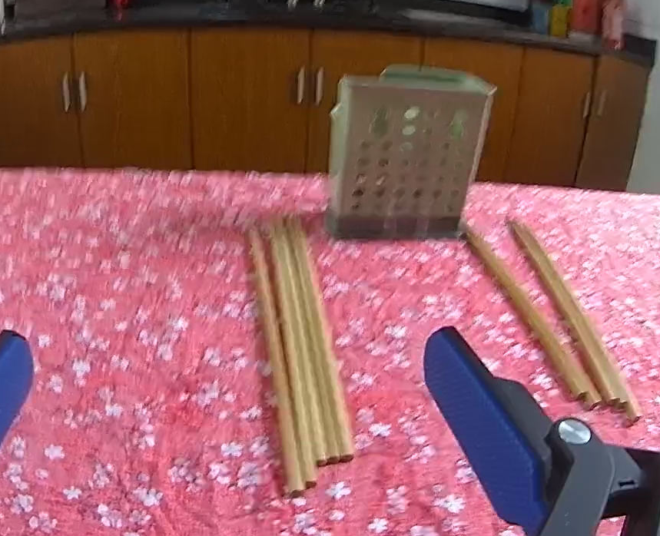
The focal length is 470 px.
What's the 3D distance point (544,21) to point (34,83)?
About 2.13 m.
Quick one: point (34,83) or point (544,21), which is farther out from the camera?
The more distant is point (544,21).
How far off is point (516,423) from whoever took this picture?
Estimated at 0.08 m.
